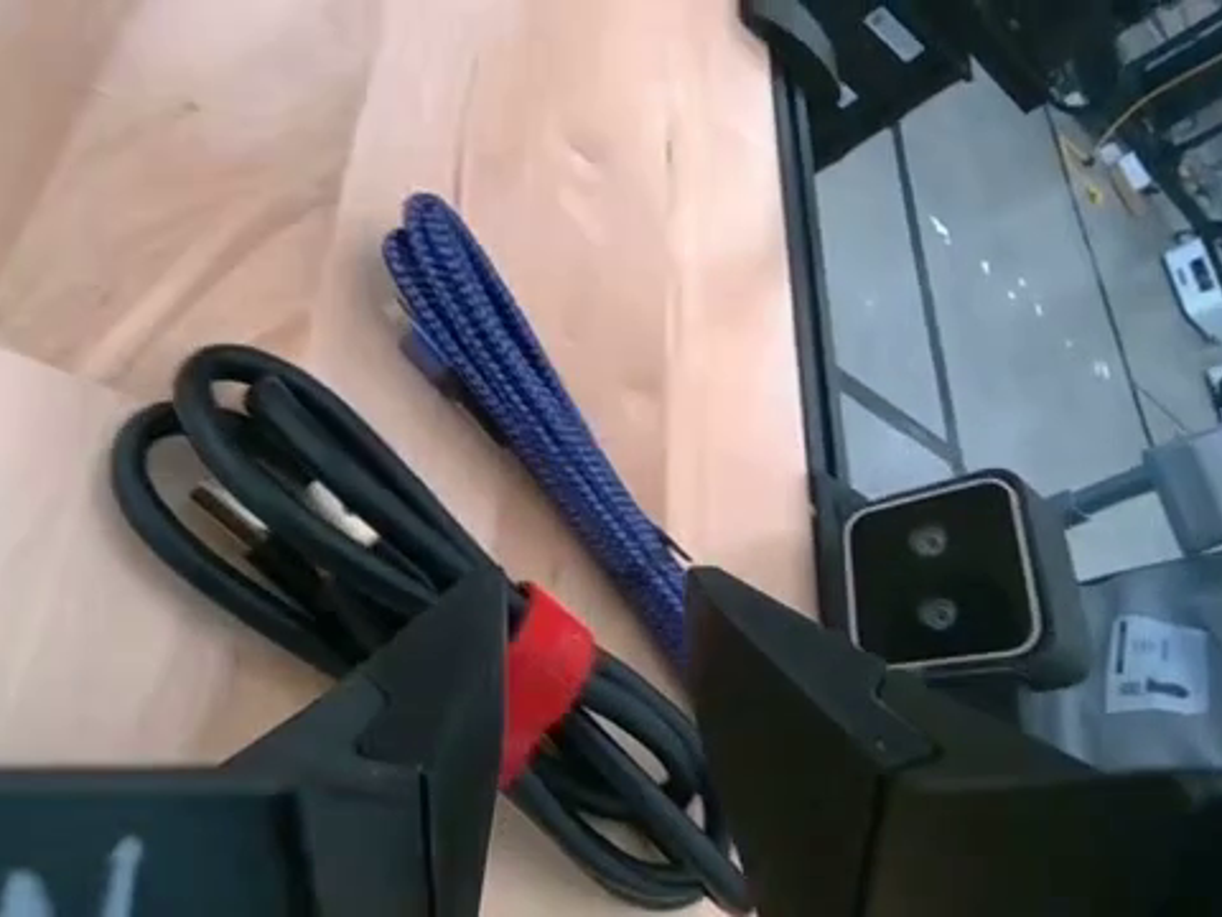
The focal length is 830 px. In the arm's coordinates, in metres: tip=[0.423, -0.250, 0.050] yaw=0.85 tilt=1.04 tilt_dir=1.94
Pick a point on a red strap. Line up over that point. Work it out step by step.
Red strap: at (540, 676)
Going straight down, the gripper lands at: (416, 684)
Gap right in the image: about 0.008 m
Gap up in the image: about -0.003 m
Image right, in the arm's axes = (cos(yaw), sin(yaw)) = (cos(0.85), sin(0.85)) = (0.660, 0.751)
Image up, in the arm's axes = (-sin(yaw), cos(yaw)) = (-0.751, 0.660)
Move = gap right * image right + gap up * image up = 0.008 * (0.660, 0.751) + (-0.003) * (-0.751, 0.660) = (0.008, 0.004) m
Target = tip + move = (0.423, -0.250) + (0.008, 0.004) = (0.431, -0.246) m
Length of the move = sqrt(0.008^2 + 0.004^2) = 0.009 m
Lined up before moving (within 0.02 m)? 0.009 < 0.02, so yes
